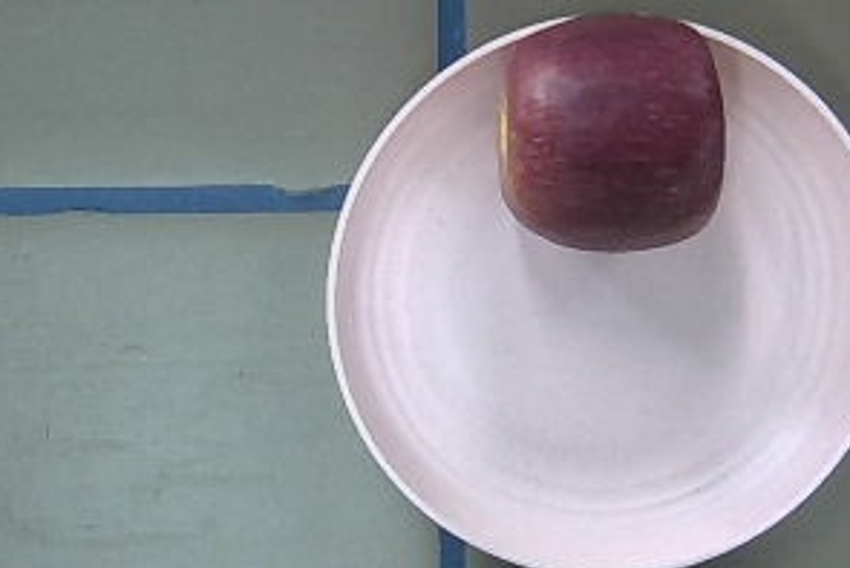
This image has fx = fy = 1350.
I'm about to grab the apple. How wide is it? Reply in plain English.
Roughly 6.9 cm.

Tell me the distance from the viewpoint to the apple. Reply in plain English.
40.6 cm from the camera.

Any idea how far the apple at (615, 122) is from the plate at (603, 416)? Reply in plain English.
Around 13.0 cm, point to point.

